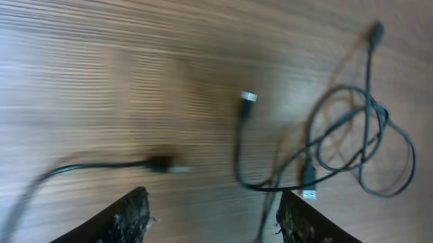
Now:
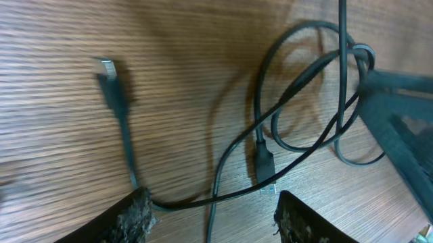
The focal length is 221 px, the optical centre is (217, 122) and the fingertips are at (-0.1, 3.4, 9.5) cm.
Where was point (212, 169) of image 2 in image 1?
[275, 172]
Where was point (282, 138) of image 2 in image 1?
[322, 158]
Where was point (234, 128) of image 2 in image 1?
[293, 148]
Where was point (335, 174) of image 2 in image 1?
[359, 199]
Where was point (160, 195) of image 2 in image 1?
[245, 182]
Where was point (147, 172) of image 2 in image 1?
[242, 166]
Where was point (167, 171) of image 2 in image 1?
[251, 167]
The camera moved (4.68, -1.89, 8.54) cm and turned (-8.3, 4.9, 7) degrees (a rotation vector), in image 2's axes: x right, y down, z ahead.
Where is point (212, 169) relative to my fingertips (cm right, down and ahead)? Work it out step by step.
Same point in image 1: (275, 172)
Lens distortion: small
Without the rotation = (275, 172) rotated by (8.3, -4.9, -7) degrees = (258, 133)
Parallax in x = 258 - 212 = 46 px
Pixels from centre = 258 - 217 = 41 px
Depth = (focal length · move right - pixels from centre · move ahead) / parallax = (221 · 4.68 - 41 · 8.54) / 46 = (1034.28 - 350.14) / 46 = 684.14 / 46 = 14.9 cm
Right of the camera = (x - centre x) · depth / focal length = (212 - 217) · 14.9 / 221 = -0.3 cm
Down from the camera = (y - centre y) · depth / focal length = (169 - 122) · 14.9 / 221 = 3.2 cm
Offset = (right, down, depth) - fingertips = (-0.3, 3.2, 14.9) - (-0.1, 3.4, 9.5) = (-0.2, -0.2, 5.4) cm
Would closing now pinch that exact spot? no
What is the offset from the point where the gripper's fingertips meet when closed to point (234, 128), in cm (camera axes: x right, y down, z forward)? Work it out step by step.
Same point in image 1: (293, 148)
Lens distortion: small
Without the rotation = (293, 148) rotated by (8.3, -4.9, -7) degrees = (273, 108)
Parallax in x = 273 - 234 = 39 px
Pixels from centre = 273 - 217 = 56 px
Depth = (focal length · move right - pixels from centre · move ahead) / parallax = (221 · 4.68 - 56 · 8.54) / 39 = (1034.28 - 478.24) / 39 = 556.04 / 39 = 14.3 cm
Right of the camera = (x - centre x) · depth / focal length = (234 - 217) · 14.3 / 221 = 1.1 cm
Down from the camera = (y - centre y) · depth / focal length = (128 - 122) · 14.3 / 221 = 0.4 cm
Offset = (right, down, depth) - fingertips = (1.1, 0.4, 14.3) - (-0.1, 3.4, 9.5) = (1.2, -3.0, 4.8) cm
Would closing now pinch that exact spot? no
